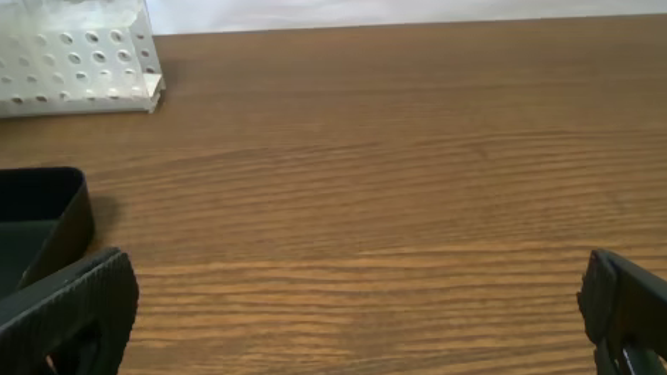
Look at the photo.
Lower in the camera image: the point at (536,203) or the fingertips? the fingertips
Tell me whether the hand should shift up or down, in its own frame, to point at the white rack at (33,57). down
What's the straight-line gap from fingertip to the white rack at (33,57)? 433 millimeters
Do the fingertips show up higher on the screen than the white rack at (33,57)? no
